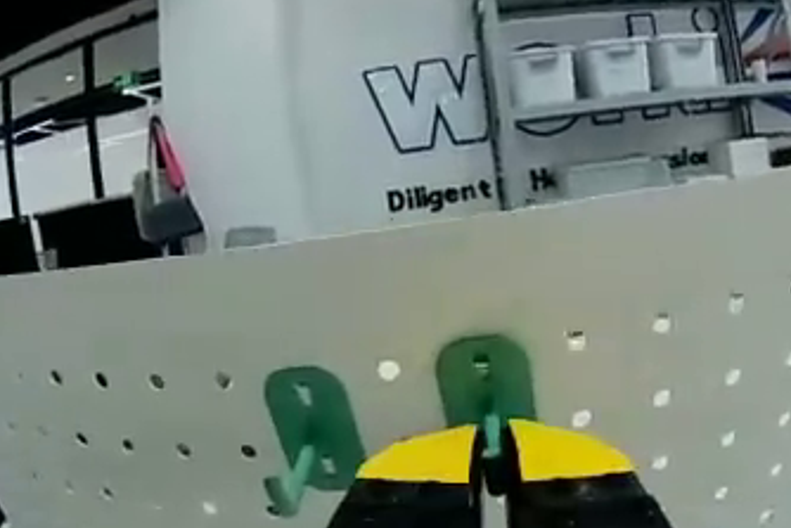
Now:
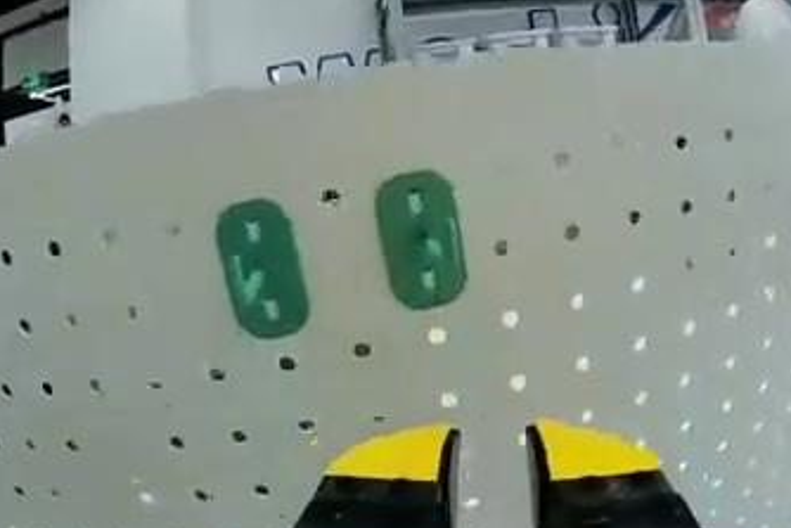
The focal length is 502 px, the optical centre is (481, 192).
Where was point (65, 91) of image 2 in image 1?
[156, 89]
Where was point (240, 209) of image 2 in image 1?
[291, 373]
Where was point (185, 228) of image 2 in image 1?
[235, 382]
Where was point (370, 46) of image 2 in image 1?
[467, 51]
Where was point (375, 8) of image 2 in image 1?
[471, 11]
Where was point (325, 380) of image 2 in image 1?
hidden
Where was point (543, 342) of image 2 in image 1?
hidden
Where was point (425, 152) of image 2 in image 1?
[496, 321]
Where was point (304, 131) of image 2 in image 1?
[355, 296]
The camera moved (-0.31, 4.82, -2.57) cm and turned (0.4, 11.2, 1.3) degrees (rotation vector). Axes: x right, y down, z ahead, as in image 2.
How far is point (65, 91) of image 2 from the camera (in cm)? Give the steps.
Match in image 1: (156, 89)
Lens distortion: too large to triangulate
Depth ≈ 232.3 cm
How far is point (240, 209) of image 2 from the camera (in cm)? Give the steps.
Match in image 1: (291, 373)
Lens distortion: too large to triangulate
Depth ≈ 14.2 cm
